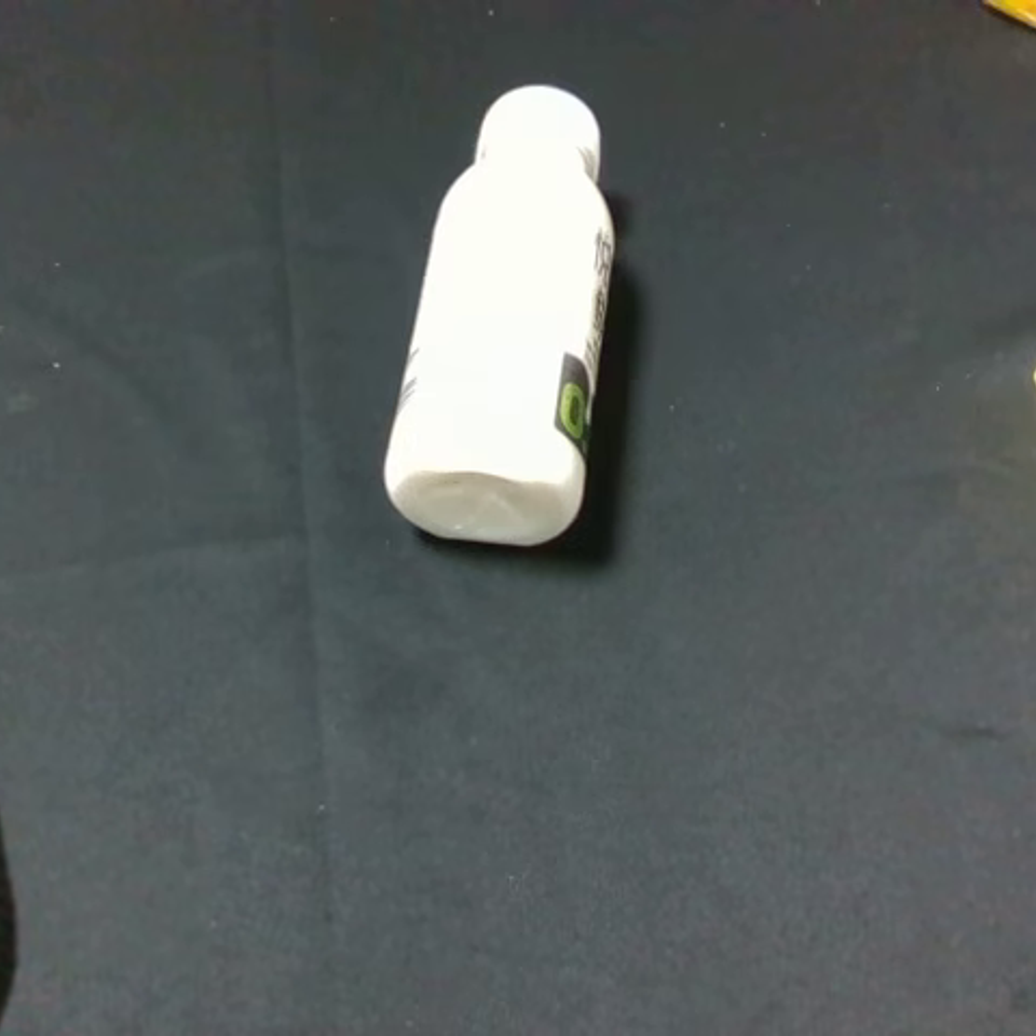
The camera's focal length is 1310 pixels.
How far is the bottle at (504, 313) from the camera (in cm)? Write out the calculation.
Actual size: about 5.4 cm
Endpoints: (419, 303), (601, 325)
Size in pixels = sqrt((601 - 419)^2 + (325 - 303)^2) = 183 px
Depth = focal length * actual size / size in pixels = 1310 * 5.4 / 183 = 38.7 cm
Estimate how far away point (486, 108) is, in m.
0.485
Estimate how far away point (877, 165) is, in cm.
47.0
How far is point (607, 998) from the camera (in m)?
0.326
